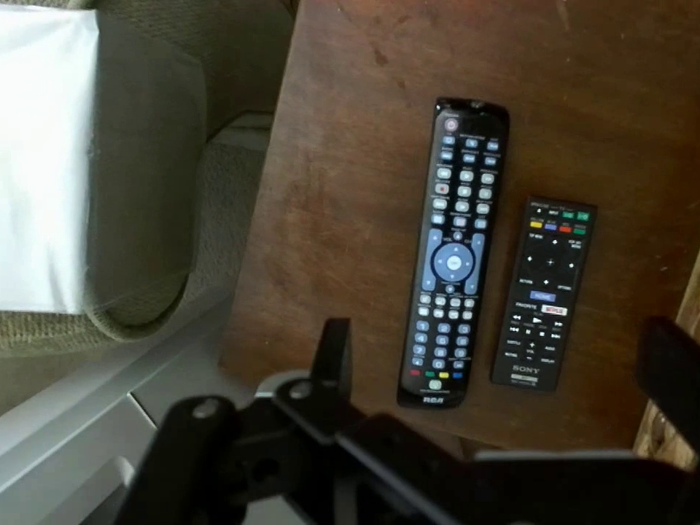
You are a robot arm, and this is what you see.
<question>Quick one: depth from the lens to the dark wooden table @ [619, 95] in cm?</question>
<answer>approx. 33.5 centimetres</answer>
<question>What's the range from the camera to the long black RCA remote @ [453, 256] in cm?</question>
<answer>approx. 33.6 centimetres</answer>
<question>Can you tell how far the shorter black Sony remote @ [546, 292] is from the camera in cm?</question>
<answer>approx. 35.6 centimetres</answer>
